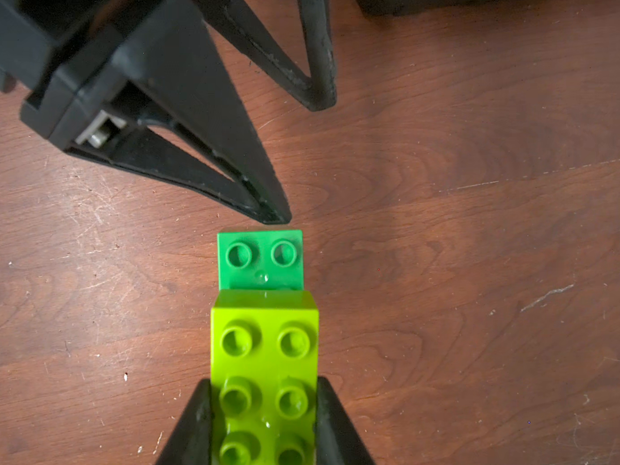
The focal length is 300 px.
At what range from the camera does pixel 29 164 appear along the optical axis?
0.653 feet

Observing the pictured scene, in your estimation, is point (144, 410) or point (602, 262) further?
point (602, 262)

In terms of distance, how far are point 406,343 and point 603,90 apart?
0.264 metres

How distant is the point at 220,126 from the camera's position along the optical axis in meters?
0.086

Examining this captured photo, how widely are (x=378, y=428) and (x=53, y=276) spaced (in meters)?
0.294

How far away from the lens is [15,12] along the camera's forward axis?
52 millimetres

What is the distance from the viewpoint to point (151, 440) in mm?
235

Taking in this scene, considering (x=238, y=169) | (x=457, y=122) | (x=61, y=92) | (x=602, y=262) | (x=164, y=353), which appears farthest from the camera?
(x=602, y=262)

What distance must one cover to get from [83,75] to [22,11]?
1.5 cm

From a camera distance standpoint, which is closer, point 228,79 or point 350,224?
point 228,79

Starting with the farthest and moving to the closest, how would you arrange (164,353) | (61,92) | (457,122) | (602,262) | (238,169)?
(602,262), (457,122), (164,353), (238,169), (61,92)

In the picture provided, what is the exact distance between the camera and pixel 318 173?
247 mm

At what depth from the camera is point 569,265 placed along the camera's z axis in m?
0.304

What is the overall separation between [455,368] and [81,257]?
325 millimetres

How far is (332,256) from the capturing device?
255 mm

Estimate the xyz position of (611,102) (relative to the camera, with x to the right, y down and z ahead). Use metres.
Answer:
(0.256, -0.105, 0.300)

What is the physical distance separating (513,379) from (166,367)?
303 mm

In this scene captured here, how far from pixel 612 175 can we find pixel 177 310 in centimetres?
39.1

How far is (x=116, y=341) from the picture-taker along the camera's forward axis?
0.223 metres

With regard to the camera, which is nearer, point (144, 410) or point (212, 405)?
point (212, 405)

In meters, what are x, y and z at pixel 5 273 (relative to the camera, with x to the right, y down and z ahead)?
(-0.235, 0.030, 0.201)

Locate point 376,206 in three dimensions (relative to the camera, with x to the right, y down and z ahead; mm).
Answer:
(52, -21, 260)

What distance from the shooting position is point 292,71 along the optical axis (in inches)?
5.79
